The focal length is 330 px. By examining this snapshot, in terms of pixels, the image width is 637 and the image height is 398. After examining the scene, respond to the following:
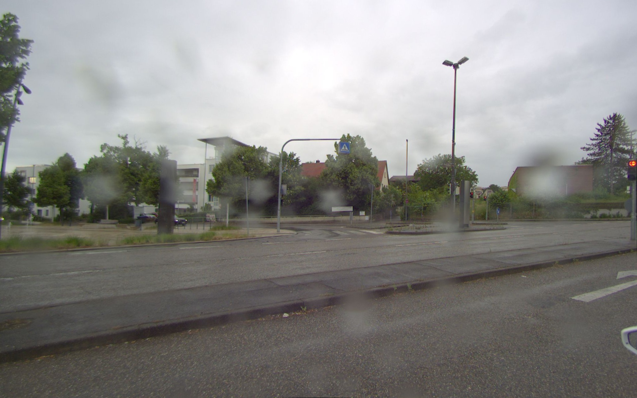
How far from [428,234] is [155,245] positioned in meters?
11.5

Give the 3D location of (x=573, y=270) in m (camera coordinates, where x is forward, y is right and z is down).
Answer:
(7.26, 5.61, 1.47)

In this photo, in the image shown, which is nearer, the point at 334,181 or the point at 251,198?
the point at 334,181

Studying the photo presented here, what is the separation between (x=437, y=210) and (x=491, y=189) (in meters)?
6.75

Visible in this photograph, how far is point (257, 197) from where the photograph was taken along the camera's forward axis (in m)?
49.7

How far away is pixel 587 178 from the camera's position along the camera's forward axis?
220 ft

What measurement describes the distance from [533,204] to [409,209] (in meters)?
14.3

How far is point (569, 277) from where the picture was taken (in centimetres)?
662

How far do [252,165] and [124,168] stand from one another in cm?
2242

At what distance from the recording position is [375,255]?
9049 millimetres

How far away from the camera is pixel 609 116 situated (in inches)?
2523

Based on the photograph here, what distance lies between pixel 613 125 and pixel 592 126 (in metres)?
4.02

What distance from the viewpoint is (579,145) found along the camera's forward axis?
67.9 metres

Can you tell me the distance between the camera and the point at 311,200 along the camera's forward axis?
159ft

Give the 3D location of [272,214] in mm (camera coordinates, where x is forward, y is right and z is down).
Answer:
(49000, -7288, 1821)

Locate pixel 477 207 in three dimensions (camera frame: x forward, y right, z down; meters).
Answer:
(40.94, 19.69, 0.74)

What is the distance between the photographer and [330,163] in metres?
43.2

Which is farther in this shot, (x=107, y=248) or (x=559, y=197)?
(x=559, y=197)

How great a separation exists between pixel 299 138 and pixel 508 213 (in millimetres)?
29107

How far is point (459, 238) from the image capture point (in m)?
13.8

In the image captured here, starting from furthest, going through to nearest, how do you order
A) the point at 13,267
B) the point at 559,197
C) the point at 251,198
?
the point at 251,198, the point at 559,197, the point at 13,267

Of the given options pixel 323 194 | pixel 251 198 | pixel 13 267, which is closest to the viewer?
pixel 13 267

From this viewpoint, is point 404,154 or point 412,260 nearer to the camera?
point 412,260
